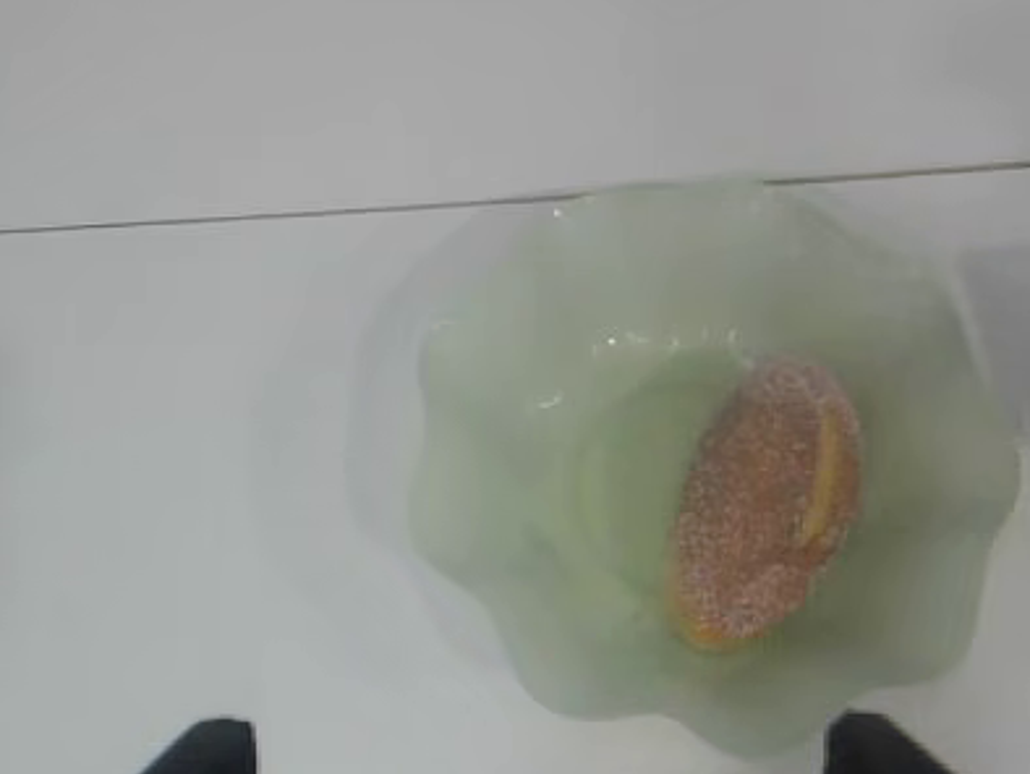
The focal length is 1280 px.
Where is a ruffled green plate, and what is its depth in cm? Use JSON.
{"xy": [579, 370], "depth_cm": 51.9}
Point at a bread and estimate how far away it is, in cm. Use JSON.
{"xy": [769, 498], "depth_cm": 44.7}
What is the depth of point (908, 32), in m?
0.586
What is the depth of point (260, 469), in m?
0.515
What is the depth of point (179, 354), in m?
0.530
